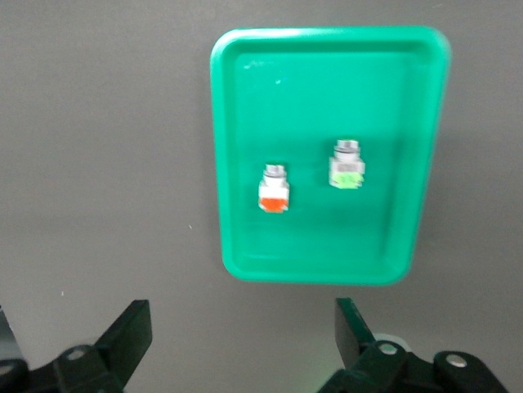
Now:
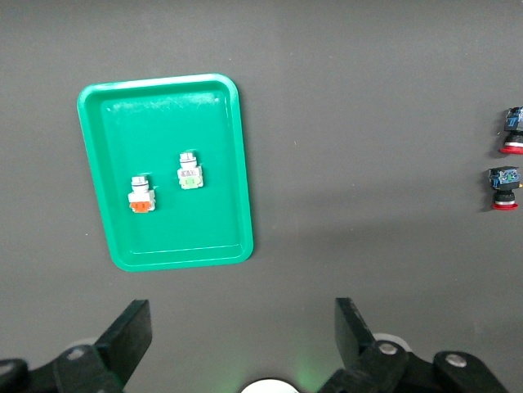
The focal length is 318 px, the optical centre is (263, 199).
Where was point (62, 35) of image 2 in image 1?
out of view
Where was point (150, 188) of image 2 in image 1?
[287, 181]
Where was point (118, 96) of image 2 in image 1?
[263, 49]
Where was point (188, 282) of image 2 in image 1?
[306, 295]
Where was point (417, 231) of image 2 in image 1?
out of view
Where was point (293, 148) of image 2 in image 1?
[492, 146]
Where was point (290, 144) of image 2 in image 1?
[489, 140]
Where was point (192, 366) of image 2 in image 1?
[290, 382]
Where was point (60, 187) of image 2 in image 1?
[165, 166]
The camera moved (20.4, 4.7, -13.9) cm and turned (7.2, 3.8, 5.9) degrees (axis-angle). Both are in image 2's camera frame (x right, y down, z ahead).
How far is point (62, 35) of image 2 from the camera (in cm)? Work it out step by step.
Match in image 1: out of view, so can't triangulate
Estimated depth ~ 50.8 cm
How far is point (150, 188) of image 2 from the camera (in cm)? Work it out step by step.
Match in image 1: (287, 181)
Lens distortion: small
Without the rotation = (287, 181) rotated by (-7.2, -3.8, -5.9) degrees = (266, 220)
Disparity in x = 266 - 150 = 116 px
Pixels from centre = 266 - 263 = 3 px
Depth = (focal length * move right - pixels from centre * move ahead) / disparity = (318 * 20.4 - 3 * (-13.9)) / 116 = (6487.2 - (-41.7)) / 116 = 6528.9 / 116 = 56.3 cm
